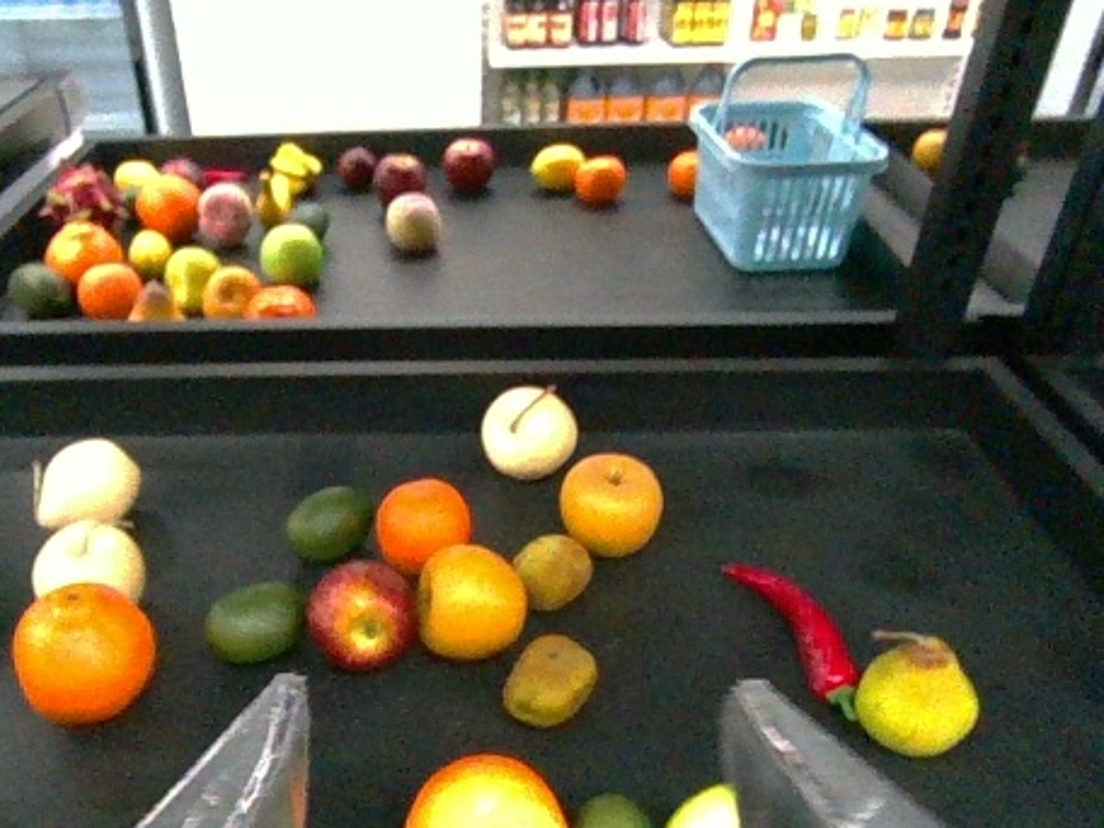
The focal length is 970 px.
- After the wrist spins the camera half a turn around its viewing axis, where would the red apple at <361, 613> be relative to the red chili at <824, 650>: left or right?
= right
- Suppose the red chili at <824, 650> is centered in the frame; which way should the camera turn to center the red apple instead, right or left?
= left
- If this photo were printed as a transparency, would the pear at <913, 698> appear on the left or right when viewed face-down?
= left
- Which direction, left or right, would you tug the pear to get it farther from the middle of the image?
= right
